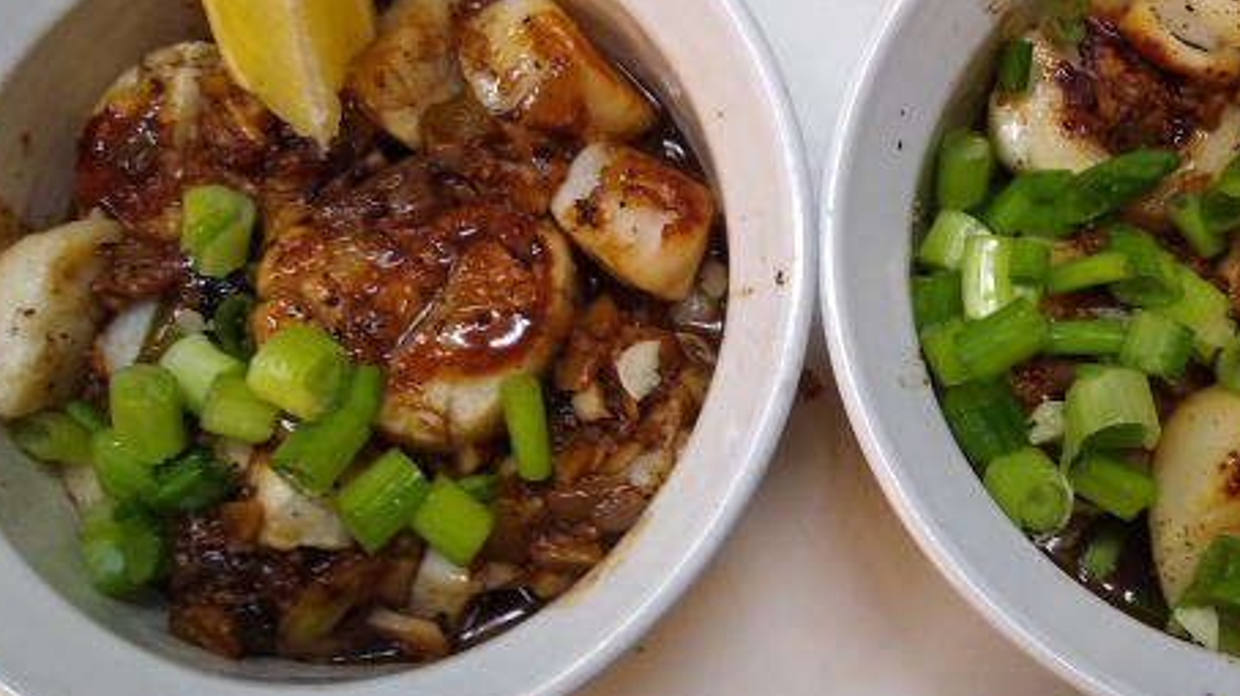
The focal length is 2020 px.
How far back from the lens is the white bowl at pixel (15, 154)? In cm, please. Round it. Around 35cm.
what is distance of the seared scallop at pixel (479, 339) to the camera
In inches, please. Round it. Depth: 13in.
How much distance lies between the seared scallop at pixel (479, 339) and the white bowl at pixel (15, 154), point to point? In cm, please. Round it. It comes to 9cm.
